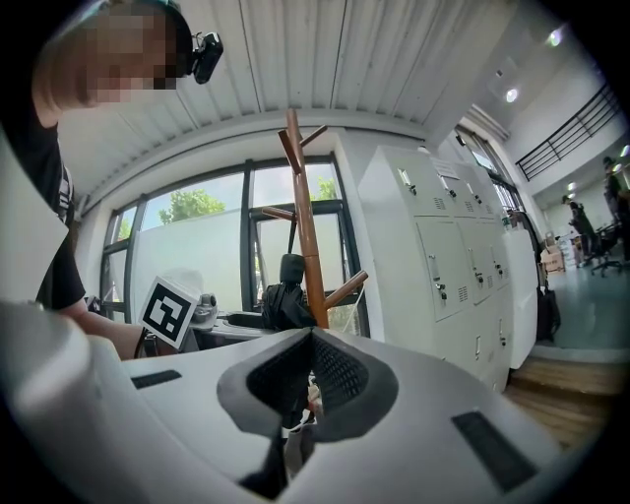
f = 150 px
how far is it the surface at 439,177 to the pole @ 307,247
Approx. 89.2cm
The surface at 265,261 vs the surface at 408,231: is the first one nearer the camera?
No
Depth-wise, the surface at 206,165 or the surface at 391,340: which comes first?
The surface at 391,340
